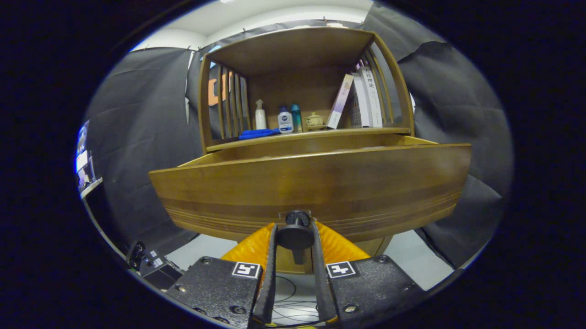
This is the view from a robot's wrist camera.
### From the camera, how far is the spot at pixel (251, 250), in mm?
92 millimetres

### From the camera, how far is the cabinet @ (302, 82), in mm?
574 millimetres

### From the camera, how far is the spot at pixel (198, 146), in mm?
1005 millimetres

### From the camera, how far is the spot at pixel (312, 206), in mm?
157 millimetres

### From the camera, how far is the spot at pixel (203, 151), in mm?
358 millimetres

